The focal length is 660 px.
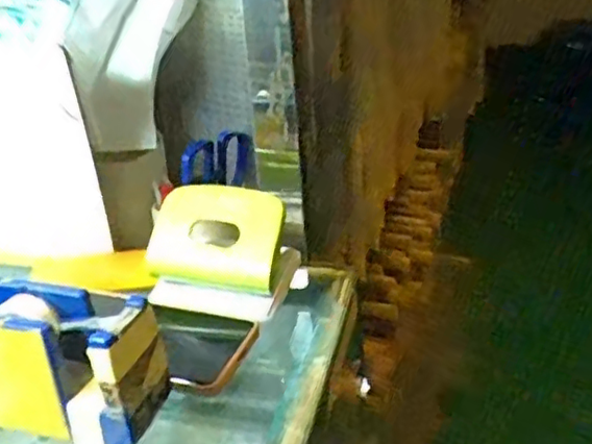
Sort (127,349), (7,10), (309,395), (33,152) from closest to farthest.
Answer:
(127,349), (309,395), (7,10), (33,152)

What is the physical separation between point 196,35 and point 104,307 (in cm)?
25.1

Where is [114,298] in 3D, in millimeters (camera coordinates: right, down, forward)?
(-141, 59, 509)

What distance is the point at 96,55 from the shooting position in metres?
0.554

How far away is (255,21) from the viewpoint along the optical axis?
1.556ft

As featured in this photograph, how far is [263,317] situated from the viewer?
18.85 inches

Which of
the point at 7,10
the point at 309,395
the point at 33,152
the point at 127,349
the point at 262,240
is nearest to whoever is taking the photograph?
the point at 127,349

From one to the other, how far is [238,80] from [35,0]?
17.8cm

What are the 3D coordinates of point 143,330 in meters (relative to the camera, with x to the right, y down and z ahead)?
(-0.085, 0.060, 0.364)

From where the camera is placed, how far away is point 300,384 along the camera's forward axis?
0.428 meters

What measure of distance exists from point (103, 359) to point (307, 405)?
13.1cm

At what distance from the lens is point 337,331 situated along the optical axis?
1.538 ft

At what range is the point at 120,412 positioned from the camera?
355mm

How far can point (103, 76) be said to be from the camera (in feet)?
1.835

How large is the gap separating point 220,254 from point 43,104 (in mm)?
229

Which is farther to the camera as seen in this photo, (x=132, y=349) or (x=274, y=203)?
(x=274, y=203)

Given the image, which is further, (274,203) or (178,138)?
(178,138)

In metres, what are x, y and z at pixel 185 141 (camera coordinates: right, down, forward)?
(-0.109, -0.079, 0.644)

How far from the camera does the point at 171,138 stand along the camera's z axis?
0.643 metres

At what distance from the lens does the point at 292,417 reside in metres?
0.397

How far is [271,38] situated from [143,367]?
9.88 inches

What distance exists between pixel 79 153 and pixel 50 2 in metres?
0.128

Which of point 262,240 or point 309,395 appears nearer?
point 309,395
